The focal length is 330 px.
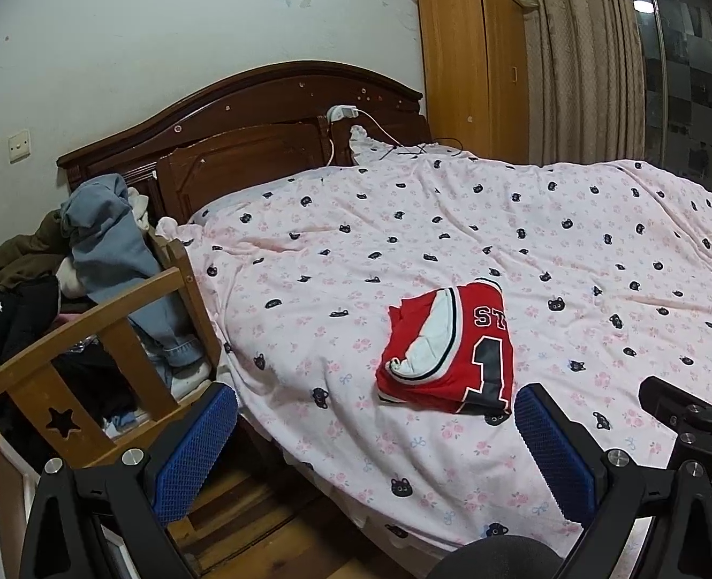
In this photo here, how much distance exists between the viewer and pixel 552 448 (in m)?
0.08

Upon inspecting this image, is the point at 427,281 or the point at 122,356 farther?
the point at 427,281

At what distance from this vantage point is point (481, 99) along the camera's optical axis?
1471mm

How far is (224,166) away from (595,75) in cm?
213.1

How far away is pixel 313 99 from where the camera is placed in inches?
47.05

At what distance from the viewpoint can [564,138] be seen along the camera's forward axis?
166.5 cm

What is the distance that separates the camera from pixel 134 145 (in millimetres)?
803

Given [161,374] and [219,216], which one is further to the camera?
[219,216]

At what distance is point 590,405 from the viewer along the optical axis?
0.30m

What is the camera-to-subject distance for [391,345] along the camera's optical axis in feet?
1.30

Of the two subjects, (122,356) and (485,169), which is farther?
(485,169)

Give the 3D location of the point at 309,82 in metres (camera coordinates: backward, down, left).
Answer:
(-1.163, -0.861, 0.203)

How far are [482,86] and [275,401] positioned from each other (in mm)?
1782

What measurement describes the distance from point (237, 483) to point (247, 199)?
0.74m

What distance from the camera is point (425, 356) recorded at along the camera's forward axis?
0.35m

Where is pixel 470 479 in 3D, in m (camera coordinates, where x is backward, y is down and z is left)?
(-0.275, 0.191, -0.113)

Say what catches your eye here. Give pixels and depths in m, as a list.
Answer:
- wooden headboard (243, 113): 1.022 m
- wooden chair (137, 362): 0.412 m
- red jersey (452, 351): 0.363 m
- pink patterned bed cover (532, 231): 0.782 m

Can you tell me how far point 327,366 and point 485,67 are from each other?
5.723ft
